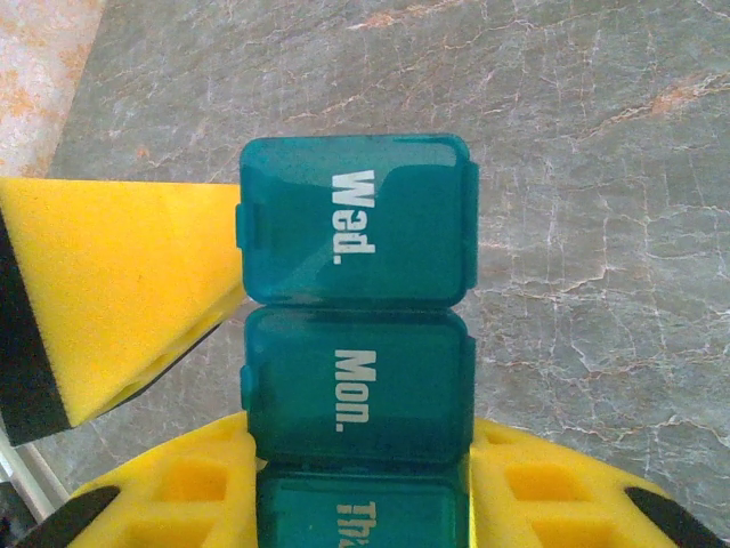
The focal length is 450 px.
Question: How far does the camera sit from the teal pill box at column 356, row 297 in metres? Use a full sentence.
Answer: The teal pill box at column 356, row 297 sits 0.074 meters from the camera.

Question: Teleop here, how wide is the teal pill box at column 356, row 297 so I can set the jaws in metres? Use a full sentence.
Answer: The estimated width of the teal pill box at column 356, row 297 is 0.028 meters.

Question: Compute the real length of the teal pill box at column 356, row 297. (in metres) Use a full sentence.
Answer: The maximum extent of the teal pill box at column 356, row 297 is roughly 0.040 meters.

